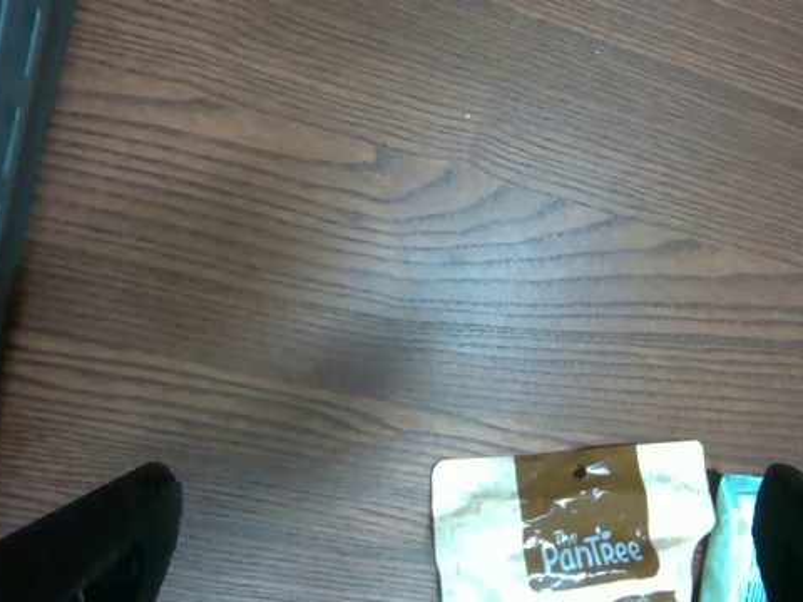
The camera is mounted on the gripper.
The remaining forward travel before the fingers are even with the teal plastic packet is 12.9cm.
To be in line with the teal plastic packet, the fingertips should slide 14.8cm to the right.
